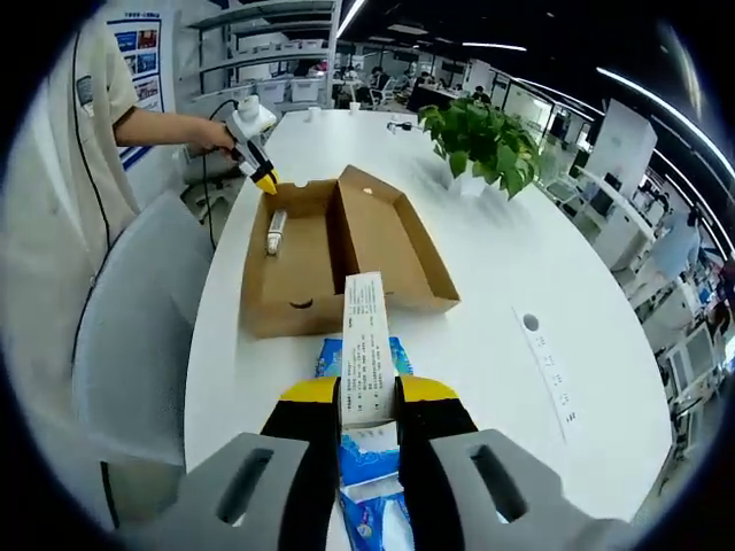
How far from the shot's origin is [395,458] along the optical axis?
0.20 metres

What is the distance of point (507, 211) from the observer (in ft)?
2.14

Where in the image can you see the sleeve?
(113,94)

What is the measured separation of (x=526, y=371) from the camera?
0.32m

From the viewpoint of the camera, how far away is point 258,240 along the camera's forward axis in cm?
37.9

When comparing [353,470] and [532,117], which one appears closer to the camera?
[353,470]

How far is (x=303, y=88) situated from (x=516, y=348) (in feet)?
7.91

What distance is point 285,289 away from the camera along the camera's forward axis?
379 mm

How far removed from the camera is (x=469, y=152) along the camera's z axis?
522 mm

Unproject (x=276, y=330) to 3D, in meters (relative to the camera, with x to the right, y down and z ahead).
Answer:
(-0.127, 0.081, 0.307)

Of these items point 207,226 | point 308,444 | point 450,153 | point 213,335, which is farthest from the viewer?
point 207,226

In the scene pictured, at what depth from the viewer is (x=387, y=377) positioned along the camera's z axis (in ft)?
0.37

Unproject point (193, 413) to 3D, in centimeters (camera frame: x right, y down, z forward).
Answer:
(-24.2, 19.7, 22.4)

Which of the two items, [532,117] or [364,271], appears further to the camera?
[532,117]

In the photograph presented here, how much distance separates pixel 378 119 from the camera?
1.24 meters

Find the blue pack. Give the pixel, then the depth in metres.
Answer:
(370, 458), 0.196 metres

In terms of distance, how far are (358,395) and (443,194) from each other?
65.9cm

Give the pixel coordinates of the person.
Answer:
[52,172]

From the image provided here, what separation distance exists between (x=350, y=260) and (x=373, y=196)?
0.715 ft

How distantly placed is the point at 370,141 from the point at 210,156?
1479 mm
